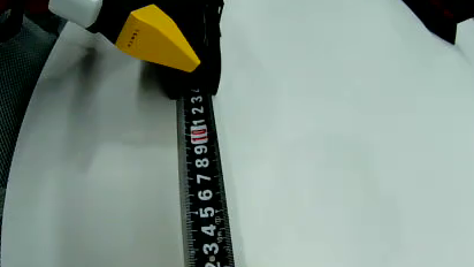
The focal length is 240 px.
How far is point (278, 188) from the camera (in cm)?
14.7
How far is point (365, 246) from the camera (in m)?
0.13
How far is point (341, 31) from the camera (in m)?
0.22
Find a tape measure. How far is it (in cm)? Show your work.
Location: (207, 237)
Edge pixels: (182, 202), (224, 197)
Size in the image = √((224 - 182)² + (202 - 197)²) = 42 px
Actual size ≈ 2.2 cm
Distance = focal length × actual size / size in the image = 240 × 2.2 / 42 = 12.6 cm
